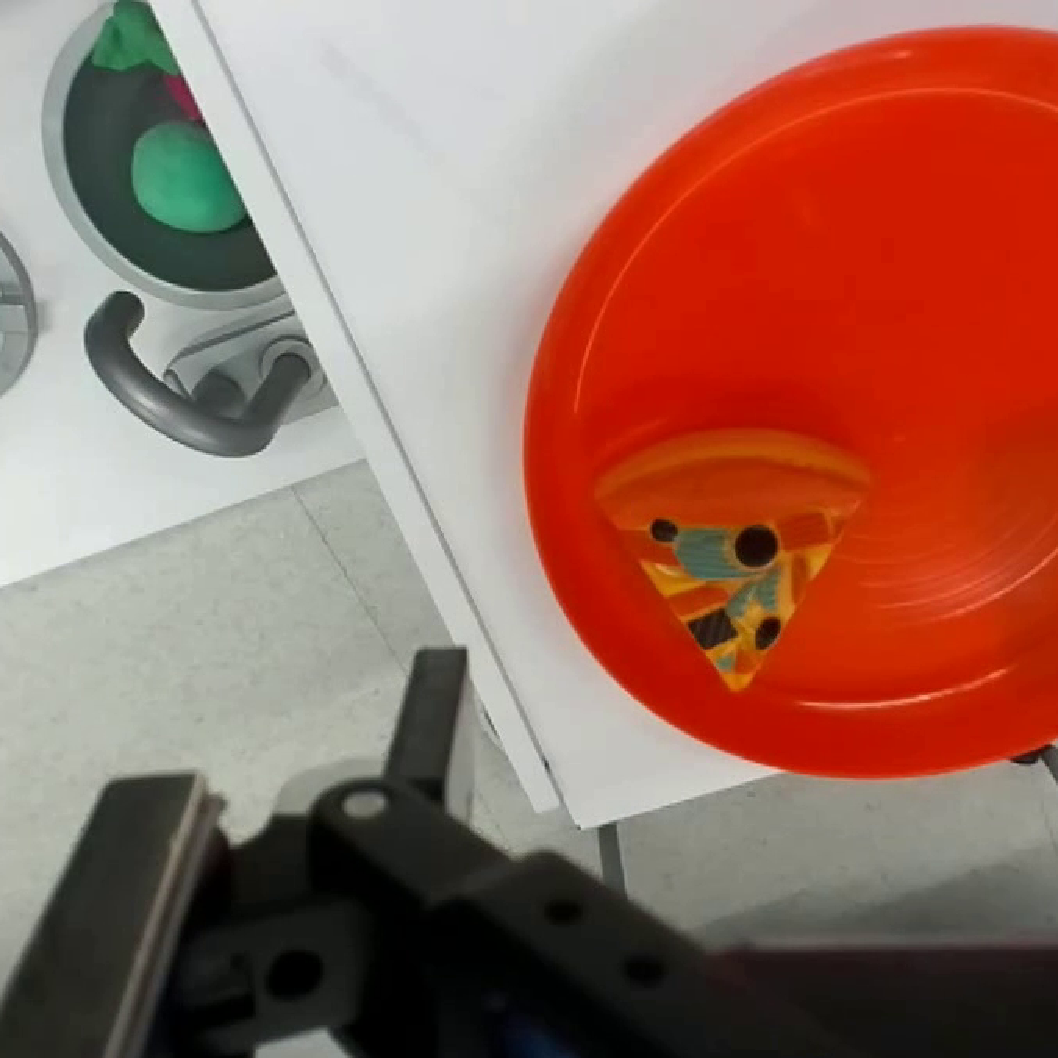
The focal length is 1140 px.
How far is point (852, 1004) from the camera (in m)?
0.084
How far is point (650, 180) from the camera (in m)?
0.248
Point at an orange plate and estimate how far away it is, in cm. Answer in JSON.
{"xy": [952, 263], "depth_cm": 26.5}
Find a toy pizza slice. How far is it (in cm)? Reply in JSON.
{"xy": [730, 505], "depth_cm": 27.3}
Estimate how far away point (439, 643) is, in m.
1.308
